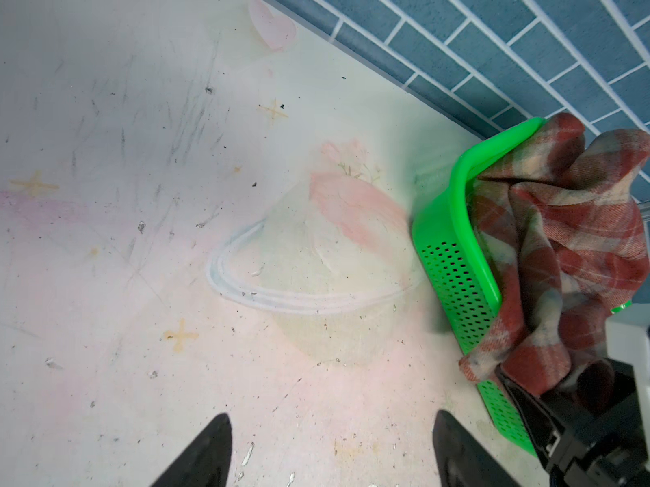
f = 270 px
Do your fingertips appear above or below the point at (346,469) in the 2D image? above
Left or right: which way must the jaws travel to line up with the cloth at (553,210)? right
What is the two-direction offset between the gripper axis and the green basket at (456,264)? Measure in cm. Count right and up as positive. [13.2, -4.3]
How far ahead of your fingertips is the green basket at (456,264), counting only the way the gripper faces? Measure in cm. 19.0
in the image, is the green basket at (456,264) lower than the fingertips no
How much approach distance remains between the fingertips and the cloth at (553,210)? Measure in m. 0.230
